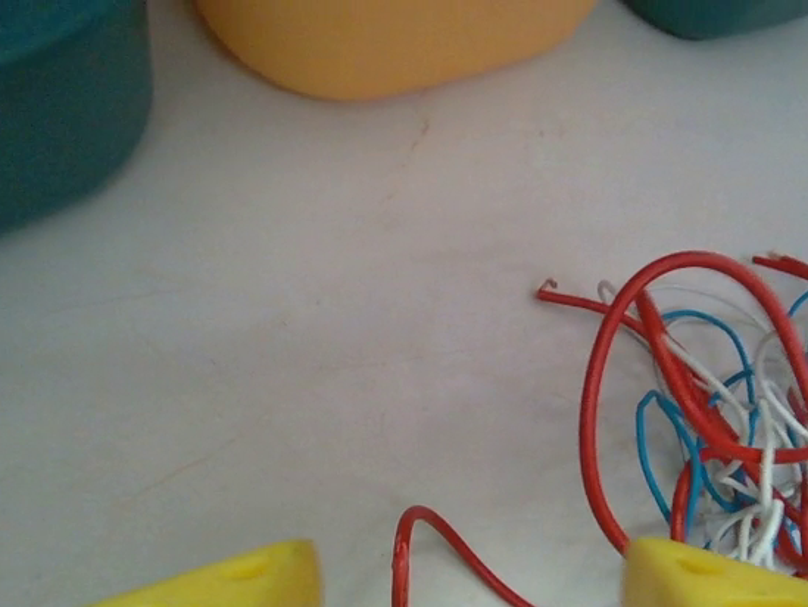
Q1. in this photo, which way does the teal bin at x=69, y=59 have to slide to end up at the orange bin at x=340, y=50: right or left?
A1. Right.

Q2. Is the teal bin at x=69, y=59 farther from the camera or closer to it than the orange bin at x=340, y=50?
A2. Closer.

